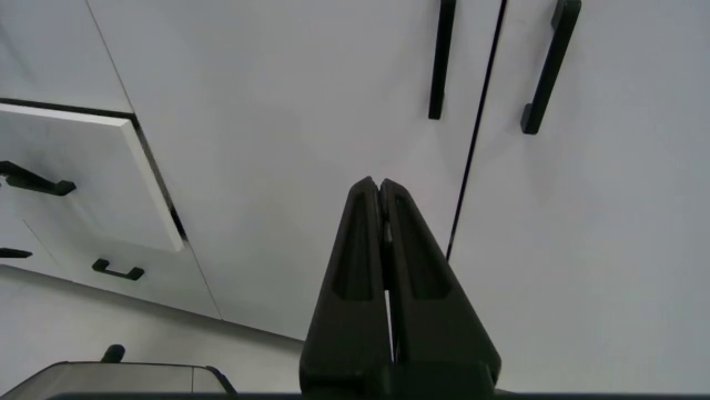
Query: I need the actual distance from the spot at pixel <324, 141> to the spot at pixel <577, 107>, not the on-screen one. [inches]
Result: ~9.5 inches
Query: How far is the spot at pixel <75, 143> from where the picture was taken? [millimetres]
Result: It's 488 millimetres away.
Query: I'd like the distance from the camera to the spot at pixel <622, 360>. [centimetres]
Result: Somewhere near 50.2 centimetres.
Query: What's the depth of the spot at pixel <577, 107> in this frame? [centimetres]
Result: Around 31.3 centimetres.
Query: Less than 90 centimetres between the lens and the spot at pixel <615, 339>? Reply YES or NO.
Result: YES.
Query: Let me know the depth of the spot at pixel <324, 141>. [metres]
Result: That's 0.392 metres.
